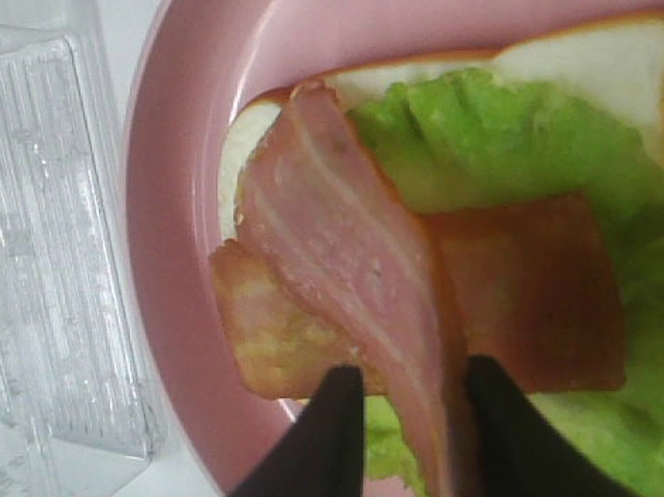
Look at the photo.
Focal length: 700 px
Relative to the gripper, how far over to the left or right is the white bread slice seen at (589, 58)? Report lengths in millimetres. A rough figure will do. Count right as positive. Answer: 39
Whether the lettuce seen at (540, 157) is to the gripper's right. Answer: yes
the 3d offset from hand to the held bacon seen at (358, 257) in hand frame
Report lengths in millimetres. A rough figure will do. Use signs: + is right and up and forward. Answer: -7, 22, 16
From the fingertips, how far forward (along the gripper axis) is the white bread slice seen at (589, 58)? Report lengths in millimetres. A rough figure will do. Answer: 43
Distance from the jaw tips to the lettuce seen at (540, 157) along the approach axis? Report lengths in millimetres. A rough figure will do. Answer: 39
